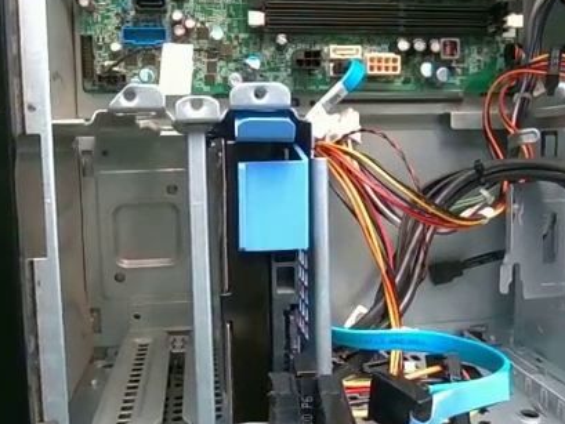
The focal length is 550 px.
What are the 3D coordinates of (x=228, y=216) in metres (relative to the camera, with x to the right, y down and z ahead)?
(-0.016, 0.001, 0.162)

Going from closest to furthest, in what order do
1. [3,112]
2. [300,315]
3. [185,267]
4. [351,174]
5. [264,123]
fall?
[3,112] → [264,123] → [300,315] → [351,174] → [185,267]

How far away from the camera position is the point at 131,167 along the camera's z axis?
30.2 cm

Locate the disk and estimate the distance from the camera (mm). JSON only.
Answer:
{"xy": [271, 202], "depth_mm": 159}

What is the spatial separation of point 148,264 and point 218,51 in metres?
0.124

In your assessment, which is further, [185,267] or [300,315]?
[185,267]

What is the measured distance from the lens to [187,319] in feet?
1.034

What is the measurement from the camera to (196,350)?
16.5cm

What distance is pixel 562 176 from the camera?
0.252 meters

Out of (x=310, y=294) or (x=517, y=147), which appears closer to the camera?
(x=310, y=294)

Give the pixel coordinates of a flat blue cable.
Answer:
(441, 347)

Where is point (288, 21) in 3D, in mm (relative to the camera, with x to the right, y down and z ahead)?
(3, -101, 286)

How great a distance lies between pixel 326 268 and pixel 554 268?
17.1cm

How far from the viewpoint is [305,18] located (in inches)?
11.30

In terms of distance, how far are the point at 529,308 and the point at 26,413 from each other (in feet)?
0.899

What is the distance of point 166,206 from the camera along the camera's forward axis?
30.8cm

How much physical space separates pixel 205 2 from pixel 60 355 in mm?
203

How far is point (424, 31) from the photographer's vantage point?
0.298m

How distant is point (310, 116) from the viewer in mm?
250
